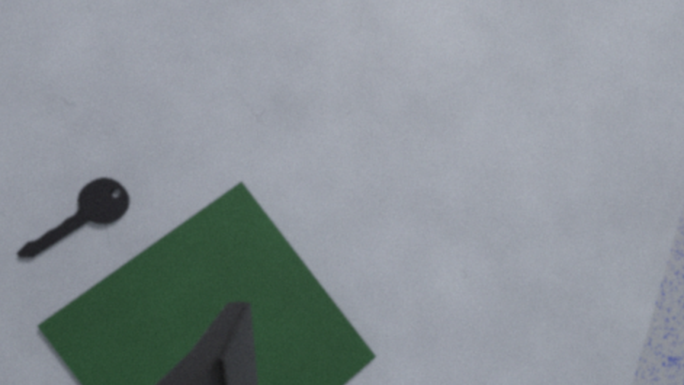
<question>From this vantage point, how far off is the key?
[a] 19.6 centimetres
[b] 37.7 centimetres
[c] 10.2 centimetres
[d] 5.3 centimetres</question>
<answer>[a]</answer>
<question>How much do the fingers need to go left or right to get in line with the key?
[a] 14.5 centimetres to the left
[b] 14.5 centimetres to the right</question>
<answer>[a]</answer>
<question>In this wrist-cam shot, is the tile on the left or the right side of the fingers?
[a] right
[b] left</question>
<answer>[b]</answer>
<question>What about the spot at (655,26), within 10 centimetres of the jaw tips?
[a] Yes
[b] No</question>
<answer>[b]</answer>
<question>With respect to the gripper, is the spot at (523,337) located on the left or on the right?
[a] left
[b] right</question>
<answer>[b]</answer>
